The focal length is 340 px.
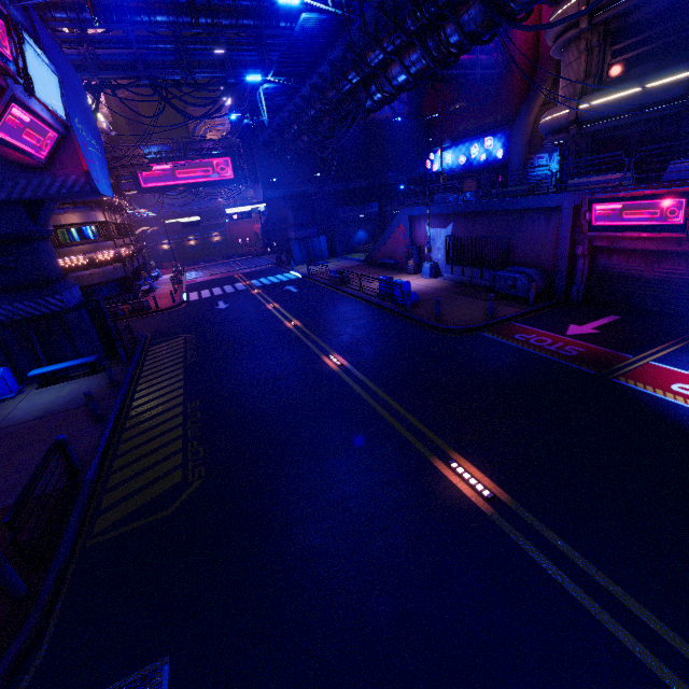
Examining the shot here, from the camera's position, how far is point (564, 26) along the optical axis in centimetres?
1809

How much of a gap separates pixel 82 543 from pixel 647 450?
11.9 m

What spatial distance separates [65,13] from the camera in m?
18.5

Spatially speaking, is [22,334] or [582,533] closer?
[582,533]

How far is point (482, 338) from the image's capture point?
45.3 ft

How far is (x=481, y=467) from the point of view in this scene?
7.48m

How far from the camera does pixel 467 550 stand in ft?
19.1

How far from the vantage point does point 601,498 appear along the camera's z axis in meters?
6.38

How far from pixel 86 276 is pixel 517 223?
31.7m

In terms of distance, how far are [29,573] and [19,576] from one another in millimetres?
154

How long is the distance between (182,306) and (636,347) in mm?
27981

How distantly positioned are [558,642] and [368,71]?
68.5ft

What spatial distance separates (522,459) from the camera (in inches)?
297

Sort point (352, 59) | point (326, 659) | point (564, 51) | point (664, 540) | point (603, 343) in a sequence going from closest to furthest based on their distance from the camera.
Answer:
point (326, 659)
point (664, 540)
point (603, 343)
point (352, 59)
point (564, 51)

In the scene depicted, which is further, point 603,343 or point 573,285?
point 573,285

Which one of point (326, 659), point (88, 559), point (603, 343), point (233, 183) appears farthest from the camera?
point (233, 183)

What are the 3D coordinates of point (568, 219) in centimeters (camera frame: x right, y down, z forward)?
(973, -544, 1494)

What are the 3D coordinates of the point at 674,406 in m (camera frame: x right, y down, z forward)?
(8.12, 1.52, 8.48)

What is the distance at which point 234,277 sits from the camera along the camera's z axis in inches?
1507

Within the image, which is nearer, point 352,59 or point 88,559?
point 88,559

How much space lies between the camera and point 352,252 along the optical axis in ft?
135

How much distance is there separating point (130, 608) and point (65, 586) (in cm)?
161

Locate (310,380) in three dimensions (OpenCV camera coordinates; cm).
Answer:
(-122, 130, 1244)
